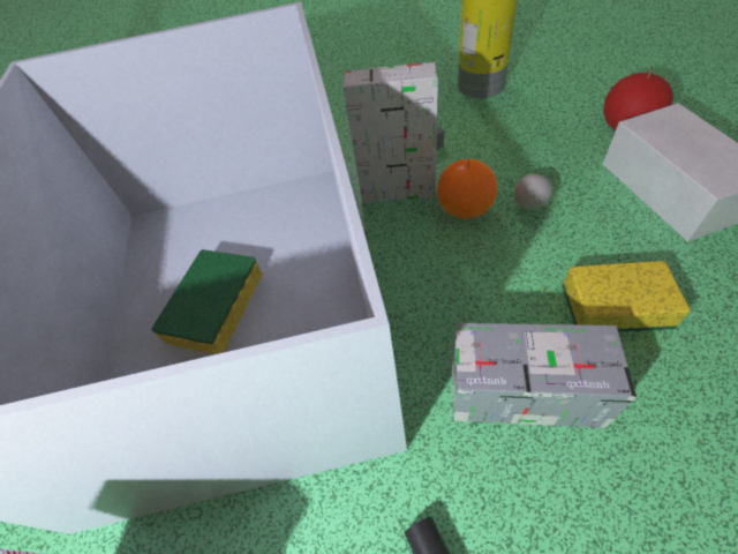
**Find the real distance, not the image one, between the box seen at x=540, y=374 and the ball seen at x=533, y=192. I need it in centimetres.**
around 25.1 cm

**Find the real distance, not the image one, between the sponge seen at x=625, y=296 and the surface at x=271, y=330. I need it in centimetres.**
around 35.7 cm

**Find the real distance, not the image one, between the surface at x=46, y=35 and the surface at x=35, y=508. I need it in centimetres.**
around 117.6 cm

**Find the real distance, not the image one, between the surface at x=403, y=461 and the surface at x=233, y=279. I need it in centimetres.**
around 25.8 cm

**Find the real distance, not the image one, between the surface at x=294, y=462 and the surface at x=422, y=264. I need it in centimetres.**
around 25.8 cm

